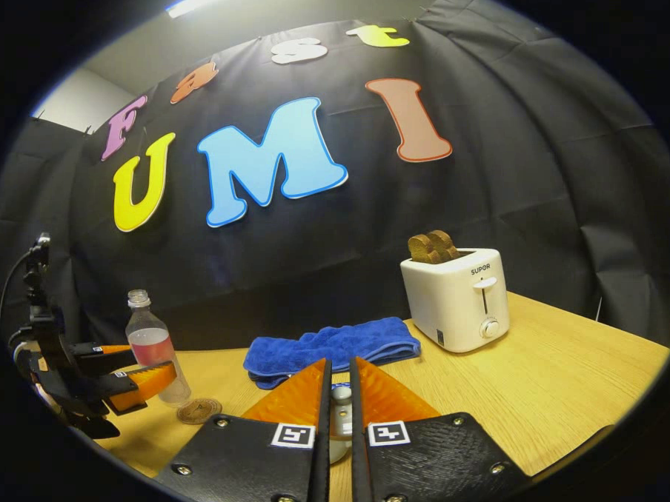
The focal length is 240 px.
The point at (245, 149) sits 509mm from the camera.
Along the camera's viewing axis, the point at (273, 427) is 59mm out.
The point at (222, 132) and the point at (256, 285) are 472mm apart.
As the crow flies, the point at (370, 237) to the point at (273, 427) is 464mm.
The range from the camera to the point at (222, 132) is 517mm.
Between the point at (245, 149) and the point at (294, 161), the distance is 141mm.
